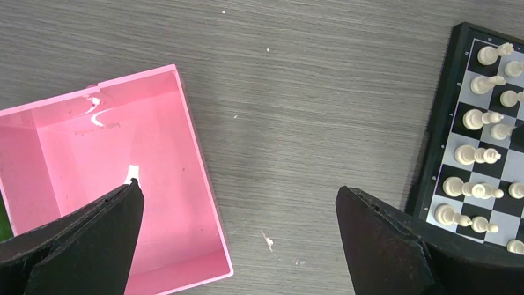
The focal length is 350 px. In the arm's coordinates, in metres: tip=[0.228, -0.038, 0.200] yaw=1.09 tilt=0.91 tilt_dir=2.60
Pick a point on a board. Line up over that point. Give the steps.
Board: at (454, 99)
Going straight down, the gripper lands at: (229, 176)
Offset right in the image: about 0.219 m
Offset up in the image: about 0.074 m
Image right, in the arm's axes = (cos(yaw), sin(yaw)) = (cos(1.09), sin(1.09)) = (0.462, 0.887)
Image up, in the arm's axes = (-sin(yaw), cos(yaw)) = (-0.887, 0.462)
Move = offset right * image right + offset up * image up = 0.219 * (0.462, 0.887) + 0.074 * (-0.887, 0.462) = (0.036, 0.228) m
Goal = tip + move = (0.228, -0.038) + (0.036, 0.228) = (0.264, 0.190) m
Length of the move = sqrt(0.036^2 + 0.228^2) = 0.231 m
Lined up to begin with (within 0.02 m)? 0.231 >= 0.02, so no
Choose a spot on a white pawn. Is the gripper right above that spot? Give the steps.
White pawn: at (488, 54)
Going straight down, the gripper lands at: (229, 176)
Offset right in the image: about 0.250 m
Offset up in the image: about 0.117 m
Image right, in the arm's axes = (cos(yaw), sin(yaw)) = (cos(1.09), sin(1.09)) = (0.462, 0.887)
Image up, in the arm's axes = (-sin(yaw), cos(yaw)) = (-0.887, 0.462)
Move = offset right * image right + offset up * image up = 0.250 * (0.462, 0.887) + 0.117 * (-0.887, 0.462) = (0.012, 0.276) m
Goal = tip + move = (0.228, -0.038) + (0.012, 0.276) = (0.240, 0.238) m
Length of the move = sqrt(0.012^2 + 0.276^2) = 0.276 m
Lined up (within 0.02 m)? 0.276 >= 0.02, so no
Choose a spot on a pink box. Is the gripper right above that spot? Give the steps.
Pink box: at (63, 150)
Going straight down, the gripper lands at: (229, 176)
Offset right in the image: about -0.154 m
Offset up in the image: about 0.026 m
Image right, in the arm's axes = (cos(yaw), sin(yaw)) = (cos(1.09), sin(1.09)) = (0.462, 0.887)
Image up, in the arm's axes = (-sin(yaw), cos(yaw)) = (-0.887, 0.462)
Move = offset right * image right + offset up * image up = -0.154 * (0.462, 0.887) + 0.026 * (-0.887, 0.462) = (-0.094, -0.125) m
Goal = tip + move = (0.228, -0.038) + (-0.094, -0.125) = (0.134, -0.163) m
Length of the move = sqrt((-0.094)^2 + (-0.125)^2) = 0.156 m
Lined up (within 0.02 m)? 0.156 >= 0.02, so no
